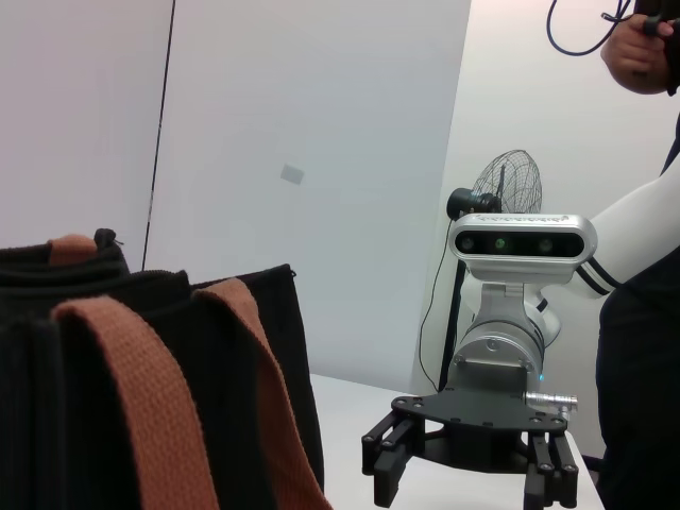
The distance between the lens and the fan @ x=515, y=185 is 2360 millimeters.
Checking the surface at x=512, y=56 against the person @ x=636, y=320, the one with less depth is the person @ x=636, y=320.
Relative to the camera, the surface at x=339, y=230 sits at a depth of 856 millimeters.
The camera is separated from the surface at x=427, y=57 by 815 millimeters.
